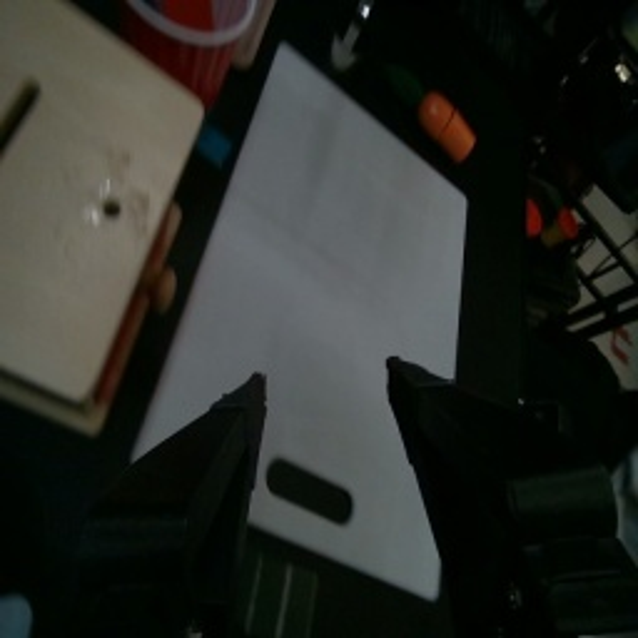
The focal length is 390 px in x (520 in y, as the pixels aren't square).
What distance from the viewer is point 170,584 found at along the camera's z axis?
0.069 m

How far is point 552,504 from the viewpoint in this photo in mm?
72

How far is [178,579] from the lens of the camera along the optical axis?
0.069 metres

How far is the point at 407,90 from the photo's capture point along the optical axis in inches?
18.49

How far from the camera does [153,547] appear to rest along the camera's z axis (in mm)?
69
